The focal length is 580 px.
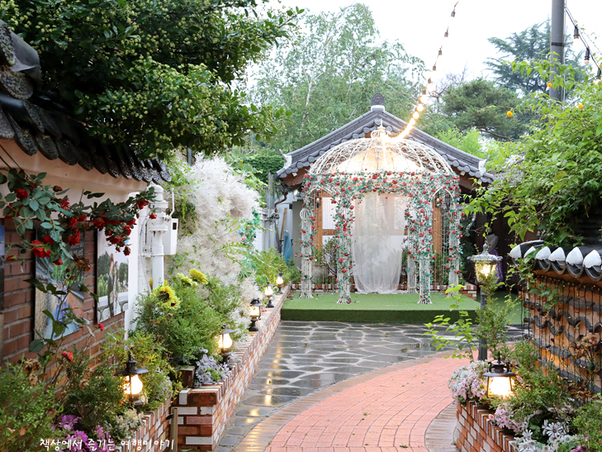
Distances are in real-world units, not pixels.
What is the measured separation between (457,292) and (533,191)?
1658 mm

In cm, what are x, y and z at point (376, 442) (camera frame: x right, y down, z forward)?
(82, 233, 624)

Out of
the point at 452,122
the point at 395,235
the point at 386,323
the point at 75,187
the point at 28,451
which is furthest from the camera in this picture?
the point at 452,122

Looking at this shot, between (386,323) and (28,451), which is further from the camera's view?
(386,323)

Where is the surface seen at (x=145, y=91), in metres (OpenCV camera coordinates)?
(-1.05, -0.91, 4.00)

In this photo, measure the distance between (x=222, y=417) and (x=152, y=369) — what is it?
175cm

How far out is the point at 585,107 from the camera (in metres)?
4.43

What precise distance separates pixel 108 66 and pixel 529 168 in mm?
3499

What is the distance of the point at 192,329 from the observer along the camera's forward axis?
6464 mm

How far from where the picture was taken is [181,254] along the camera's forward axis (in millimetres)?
8924

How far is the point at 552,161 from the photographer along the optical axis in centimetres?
444

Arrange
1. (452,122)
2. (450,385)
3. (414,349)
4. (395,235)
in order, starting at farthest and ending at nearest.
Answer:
(452,122), (395,235), (414,349), (450,385)

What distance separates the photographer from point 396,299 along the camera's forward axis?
50.3ft

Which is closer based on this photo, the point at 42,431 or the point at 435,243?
the point at 42,431

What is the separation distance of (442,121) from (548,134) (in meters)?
28.2

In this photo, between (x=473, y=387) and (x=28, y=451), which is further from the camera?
(x=473, y=387)

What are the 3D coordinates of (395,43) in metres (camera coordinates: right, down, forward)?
(5.49, -10.55, 33.08)

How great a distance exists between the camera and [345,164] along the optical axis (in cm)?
1640

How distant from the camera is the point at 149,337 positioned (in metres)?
5.26

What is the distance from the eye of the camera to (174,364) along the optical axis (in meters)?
6.26

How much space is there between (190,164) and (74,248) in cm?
515

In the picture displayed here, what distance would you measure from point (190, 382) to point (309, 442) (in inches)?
55.5

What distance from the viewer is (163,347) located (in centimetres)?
597
